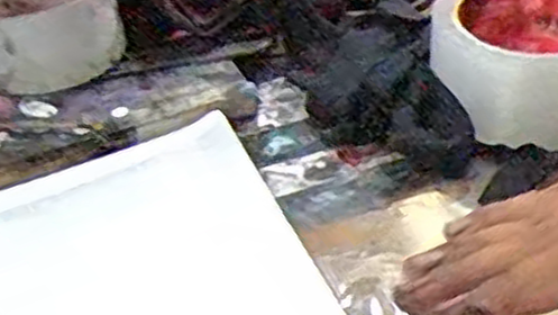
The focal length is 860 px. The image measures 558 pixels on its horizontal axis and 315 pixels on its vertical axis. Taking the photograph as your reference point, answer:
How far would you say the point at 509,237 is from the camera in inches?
12.00

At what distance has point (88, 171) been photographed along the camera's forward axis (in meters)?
0.424

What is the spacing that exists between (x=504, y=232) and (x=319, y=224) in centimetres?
10.4

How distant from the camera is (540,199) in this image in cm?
32.4

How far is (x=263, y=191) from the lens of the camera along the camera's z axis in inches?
16.22

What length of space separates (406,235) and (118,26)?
7.55 inches

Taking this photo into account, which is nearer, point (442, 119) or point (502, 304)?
point (502, 304)

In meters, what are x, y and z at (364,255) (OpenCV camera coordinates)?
(0.037, 0.043, 0.374)

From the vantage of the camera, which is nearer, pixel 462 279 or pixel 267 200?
pixel 462 279

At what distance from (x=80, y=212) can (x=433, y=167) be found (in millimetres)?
171

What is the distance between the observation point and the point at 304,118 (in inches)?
17.93

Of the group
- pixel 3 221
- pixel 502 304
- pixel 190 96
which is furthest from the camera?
pixel 190 96

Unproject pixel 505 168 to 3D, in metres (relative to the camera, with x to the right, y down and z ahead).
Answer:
(0.109, 0.005, 0.407)

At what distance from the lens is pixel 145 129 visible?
43.7cm

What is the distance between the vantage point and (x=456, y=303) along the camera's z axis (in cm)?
28.6

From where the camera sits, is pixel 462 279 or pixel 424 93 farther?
pixel 424 93

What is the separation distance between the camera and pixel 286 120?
17.93 inches

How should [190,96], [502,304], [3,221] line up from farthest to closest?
[190,96]
[3,221]
[502,304]

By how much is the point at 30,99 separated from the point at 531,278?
11.08 inches

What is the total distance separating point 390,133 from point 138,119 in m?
0.128

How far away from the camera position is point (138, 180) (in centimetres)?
42.1

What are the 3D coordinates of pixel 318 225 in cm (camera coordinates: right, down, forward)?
(1.8, 3.1, 39.4)

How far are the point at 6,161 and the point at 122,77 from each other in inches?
2.99
